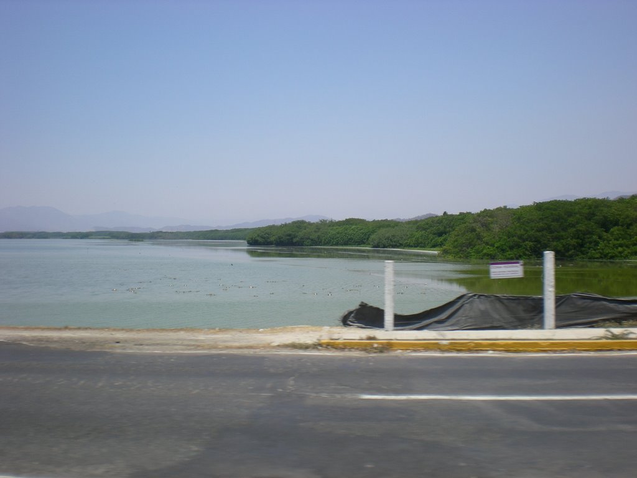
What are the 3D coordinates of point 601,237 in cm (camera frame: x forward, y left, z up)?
(5897, -2970, 16)

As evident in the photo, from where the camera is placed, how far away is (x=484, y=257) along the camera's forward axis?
68750 millimetres

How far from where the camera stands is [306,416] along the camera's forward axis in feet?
17.9

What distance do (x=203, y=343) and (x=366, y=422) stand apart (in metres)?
4.85

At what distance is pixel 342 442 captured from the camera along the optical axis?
15.6 feet

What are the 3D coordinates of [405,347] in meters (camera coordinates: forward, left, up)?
(8.73, -1.35, -1.69)

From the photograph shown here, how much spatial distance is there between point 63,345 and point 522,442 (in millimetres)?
7569

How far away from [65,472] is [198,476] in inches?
40.6

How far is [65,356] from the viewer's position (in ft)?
27.3

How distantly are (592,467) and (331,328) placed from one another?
6.40m

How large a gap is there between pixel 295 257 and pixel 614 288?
49192 millimetres

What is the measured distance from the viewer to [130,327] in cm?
1964

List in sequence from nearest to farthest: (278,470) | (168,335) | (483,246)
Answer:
(278,470) < (168,335) < (483,246)

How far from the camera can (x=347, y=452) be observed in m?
4.53

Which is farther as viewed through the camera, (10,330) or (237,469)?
(10,330)

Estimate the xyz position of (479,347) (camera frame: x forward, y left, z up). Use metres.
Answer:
(8.73, -2.51, -1.69)

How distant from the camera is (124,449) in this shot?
466 cm

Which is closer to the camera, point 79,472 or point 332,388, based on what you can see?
point 79,472

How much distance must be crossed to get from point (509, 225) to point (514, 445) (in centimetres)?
6881

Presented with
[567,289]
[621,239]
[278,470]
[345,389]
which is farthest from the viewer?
[621,239]

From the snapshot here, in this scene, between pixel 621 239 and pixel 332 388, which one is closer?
pixel 332 388

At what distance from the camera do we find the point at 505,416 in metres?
5.44

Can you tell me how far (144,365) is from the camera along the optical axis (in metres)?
7.75
